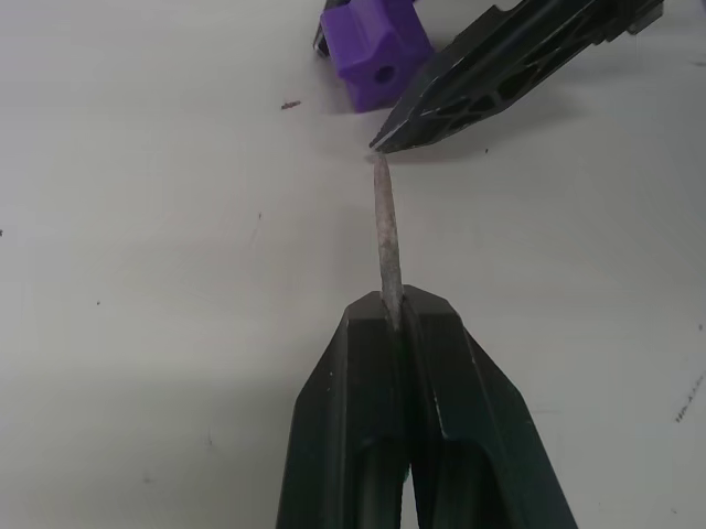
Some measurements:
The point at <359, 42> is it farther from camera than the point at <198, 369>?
yes
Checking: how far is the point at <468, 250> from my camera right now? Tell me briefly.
Roughly 132 mm.
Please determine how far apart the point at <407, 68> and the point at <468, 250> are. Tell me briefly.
65 mm or so.
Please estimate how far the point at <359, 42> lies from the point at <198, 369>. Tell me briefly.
About 113 mm.
